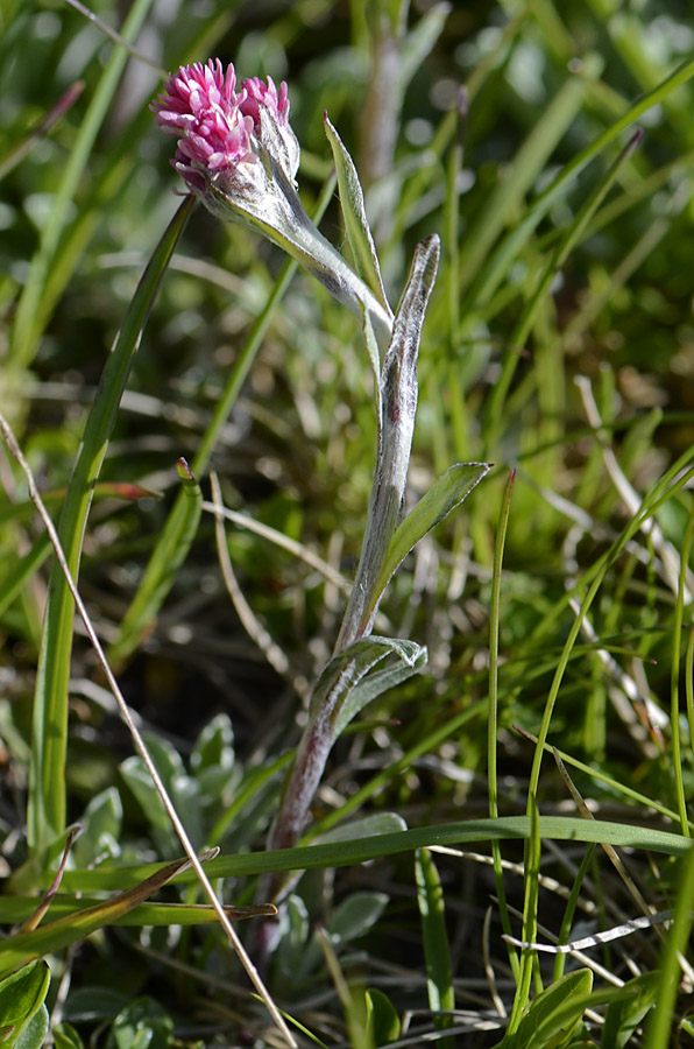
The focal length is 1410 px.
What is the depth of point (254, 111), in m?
0.125
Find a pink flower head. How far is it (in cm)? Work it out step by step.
Pixel: (224, 122)
Edges: (153, 101), (297, 145)
Span in the image = √((297 − 153)² + (145 − 101)²) = 151 px
Actual span ≈ 1.3 cm
Distance from the camera = focal length × actual span / span in the image = 1410 × 1.3 / 151 = 12.1 cm
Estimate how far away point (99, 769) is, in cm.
18.1
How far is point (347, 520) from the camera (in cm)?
21.1
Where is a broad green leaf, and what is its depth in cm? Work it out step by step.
Pixel: (73, 533)
Edges: (32, 850), (185, 202)
Span in the image = √((185 − 32)² + (850 − 202)²) = 666 px
Actual span ≈ 6.8 cm
Distance from the camera = focal length × actual span / span in the image = 1410 × 6.8 / 666 = 14.4 cm
